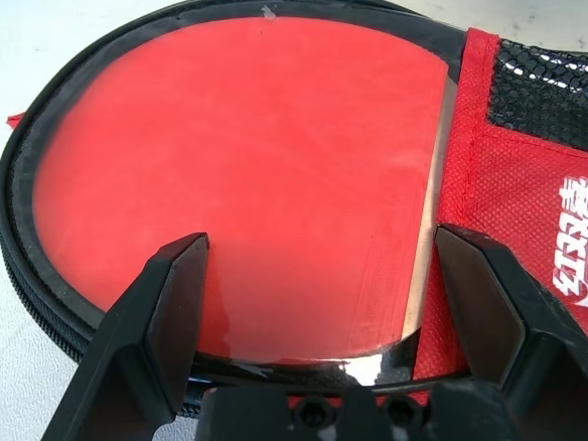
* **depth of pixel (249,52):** 17.8cm
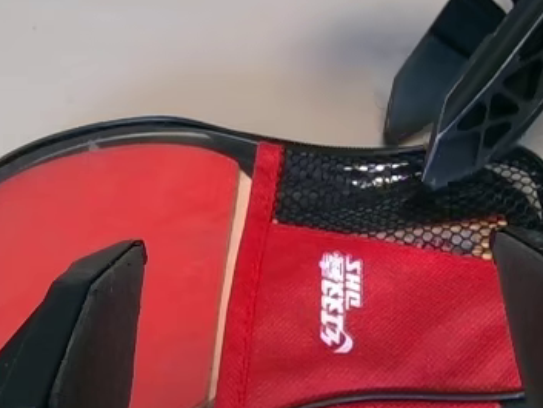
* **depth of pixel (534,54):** 22.2cm
